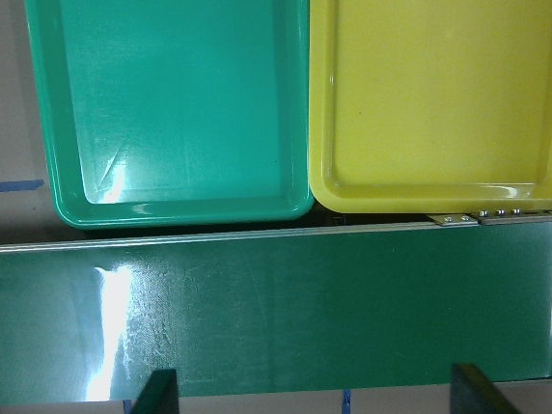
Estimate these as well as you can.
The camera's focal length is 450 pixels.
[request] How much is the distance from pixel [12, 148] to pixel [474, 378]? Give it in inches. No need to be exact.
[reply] 18 inches
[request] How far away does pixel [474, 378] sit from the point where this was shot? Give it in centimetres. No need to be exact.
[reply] 13 centimetres
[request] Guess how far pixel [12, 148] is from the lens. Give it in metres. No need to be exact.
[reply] 0.45 metres
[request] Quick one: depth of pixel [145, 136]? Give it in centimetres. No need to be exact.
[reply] 44 centimetres
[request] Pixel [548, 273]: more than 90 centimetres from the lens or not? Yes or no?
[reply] no
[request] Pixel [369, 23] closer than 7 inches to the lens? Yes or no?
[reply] no
